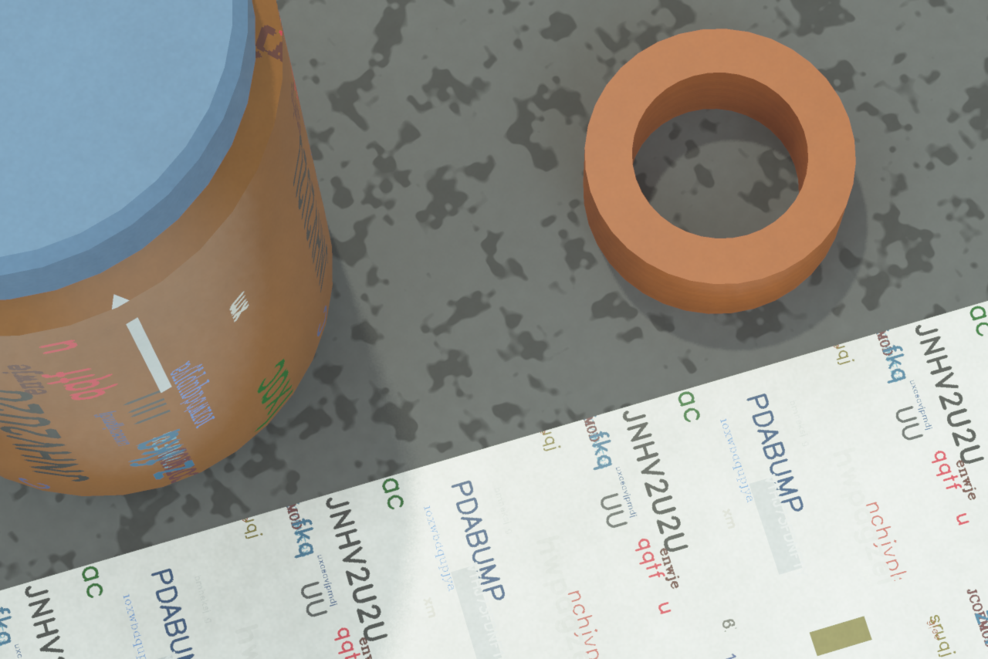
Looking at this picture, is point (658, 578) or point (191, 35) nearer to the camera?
point (191, 35)

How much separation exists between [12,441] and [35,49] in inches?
3.74

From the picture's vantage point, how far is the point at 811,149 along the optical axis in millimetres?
506

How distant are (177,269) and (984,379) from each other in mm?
175

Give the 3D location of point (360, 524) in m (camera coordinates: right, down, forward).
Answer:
(-0.024, 0.035, 0.508)

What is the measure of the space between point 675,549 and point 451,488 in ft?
0.138

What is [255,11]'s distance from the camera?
0.413 meters

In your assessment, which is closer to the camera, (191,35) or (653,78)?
(191,35)

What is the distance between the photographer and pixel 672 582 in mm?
504

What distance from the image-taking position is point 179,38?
39.4 cm

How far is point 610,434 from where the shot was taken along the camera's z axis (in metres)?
0.511

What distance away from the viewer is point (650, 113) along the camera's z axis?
0.514 meters

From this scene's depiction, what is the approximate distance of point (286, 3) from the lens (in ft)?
1.759

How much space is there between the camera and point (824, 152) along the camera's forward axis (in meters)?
0.506

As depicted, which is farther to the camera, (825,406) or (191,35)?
(825,406)

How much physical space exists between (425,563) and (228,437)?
0.043m

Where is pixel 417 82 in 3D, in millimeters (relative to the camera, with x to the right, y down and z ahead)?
(-14, -47, 531)

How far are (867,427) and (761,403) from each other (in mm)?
20

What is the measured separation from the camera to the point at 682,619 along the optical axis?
50.2 cm

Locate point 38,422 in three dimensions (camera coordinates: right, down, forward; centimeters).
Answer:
(-7.4, 1.5, 45.1)

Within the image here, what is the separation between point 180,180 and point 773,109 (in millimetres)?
161
